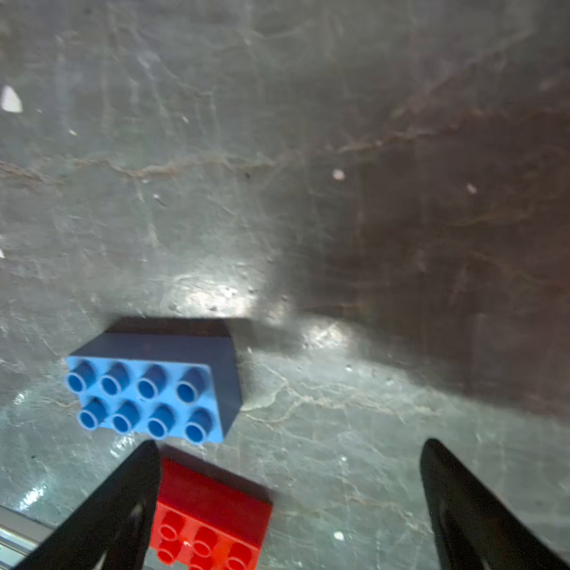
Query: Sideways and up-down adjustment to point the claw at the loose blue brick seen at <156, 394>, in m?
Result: 0.048m to the left and 0.003m up
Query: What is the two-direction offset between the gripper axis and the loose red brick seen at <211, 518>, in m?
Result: 0.036m to the left and 0.063m down
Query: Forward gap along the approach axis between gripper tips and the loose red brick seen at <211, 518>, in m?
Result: 0.019m
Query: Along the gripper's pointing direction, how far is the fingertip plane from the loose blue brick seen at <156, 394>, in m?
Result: 0.021m
